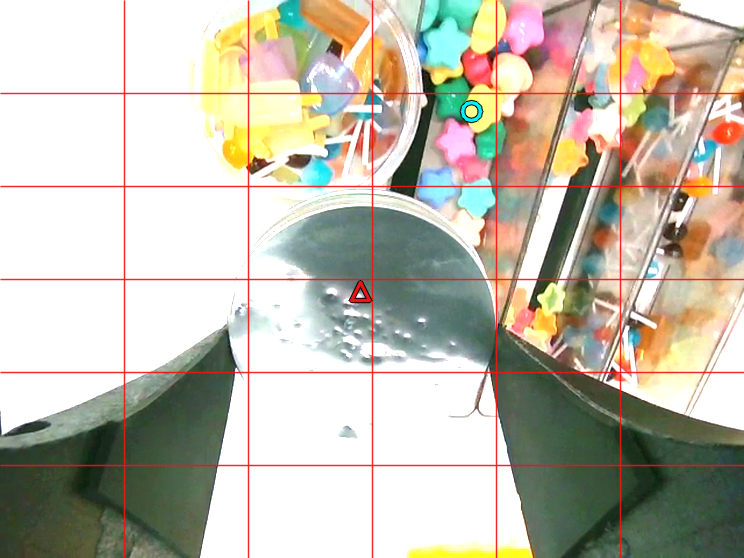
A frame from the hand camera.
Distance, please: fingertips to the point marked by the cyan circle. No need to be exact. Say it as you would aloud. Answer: fifteen centimetres
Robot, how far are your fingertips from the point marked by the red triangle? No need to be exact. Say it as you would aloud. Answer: three centimetres
